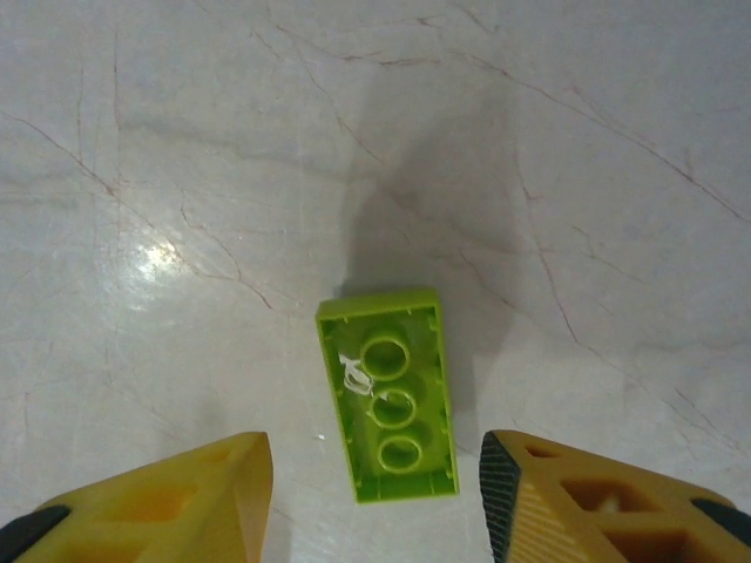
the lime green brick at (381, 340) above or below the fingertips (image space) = Above.
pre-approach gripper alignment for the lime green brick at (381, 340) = Right by 0.001 metres, then up by 0.007 metres.
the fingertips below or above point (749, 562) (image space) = Above.
